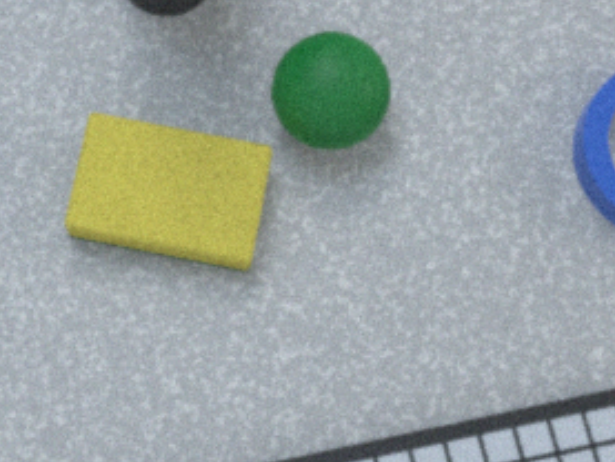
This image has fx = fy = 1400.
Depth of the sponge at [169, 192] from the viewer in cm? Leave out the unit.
77.3
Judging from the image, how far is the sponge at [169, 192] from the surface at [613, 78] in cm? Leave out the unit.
25.9
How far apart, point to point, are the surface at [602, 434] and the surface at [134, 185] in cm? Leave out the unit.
28.4
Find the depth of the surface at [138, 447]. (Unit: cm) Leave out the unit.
77.0
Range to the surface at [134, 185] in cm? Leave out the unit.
77.2
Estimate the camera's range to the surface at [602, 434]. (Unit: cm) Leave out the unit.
77.6
